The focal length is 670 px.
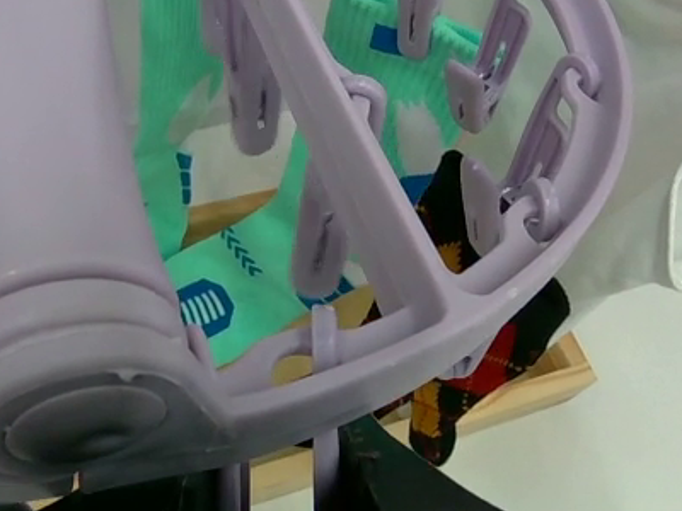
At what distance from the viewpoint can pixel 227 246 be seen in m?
0.50

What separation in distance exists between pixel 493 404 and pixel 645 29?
0.973 ft

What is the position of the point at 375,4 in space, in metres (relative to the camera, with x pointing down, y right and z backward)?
(-0.107, 0.014, -0.295)

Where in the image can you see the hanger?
(572, 87)

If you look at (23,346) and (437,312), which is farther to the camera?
(437,312)

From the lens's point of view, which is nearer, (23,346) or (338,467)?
(23,346)

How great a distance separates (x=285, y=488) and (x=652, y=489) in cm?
29.6

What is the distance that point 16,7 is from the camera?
93 millimetres

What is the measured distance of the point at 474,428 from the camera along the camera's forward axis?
52.4 centimetres

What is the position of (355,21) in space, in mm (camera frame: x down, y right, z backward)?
(-102, 6, -302)

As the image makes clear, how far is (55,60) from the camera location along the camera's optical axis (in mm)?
91

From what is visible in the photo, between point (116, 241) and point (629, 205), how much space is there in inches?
9.60

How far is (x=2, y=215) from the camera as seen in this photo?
0.08 metres

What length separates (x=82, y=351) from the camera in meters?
0.07

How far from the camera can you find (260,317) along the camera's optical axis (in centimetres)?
48.0

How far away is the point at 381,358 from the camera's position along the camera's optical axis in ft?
0.30

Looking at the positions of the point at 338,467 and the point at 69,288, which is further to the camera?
the point at 338,467

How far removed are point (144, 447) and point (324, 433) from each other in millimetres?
31
